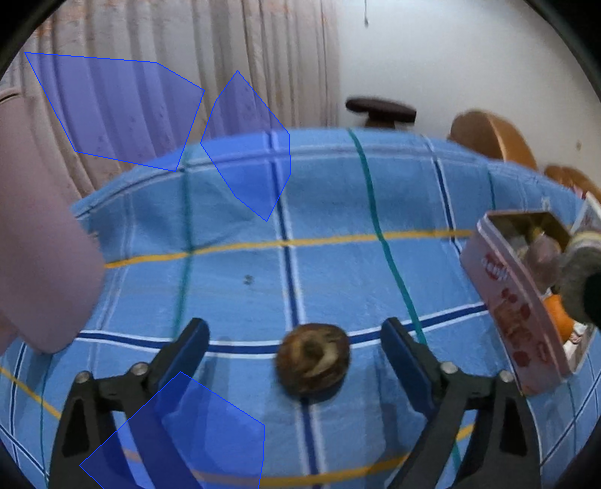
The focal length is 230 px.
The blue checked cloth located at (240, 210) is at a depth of 18.0 cm.
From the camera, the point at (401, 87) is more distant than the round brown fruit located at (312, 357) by 148.1 cm.
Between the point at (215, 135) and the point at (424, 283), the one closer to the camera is the point at (424, 283).
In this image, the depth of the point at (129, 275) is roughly 16.5 cm.
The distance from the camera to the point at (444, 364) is 6.5 cm.
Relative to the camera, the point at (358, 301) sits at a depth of 14.5 cm.
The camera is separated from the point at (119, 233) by 18.7 cm.
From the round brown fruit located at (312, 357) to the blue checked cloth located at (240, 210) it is 12.7 cm.
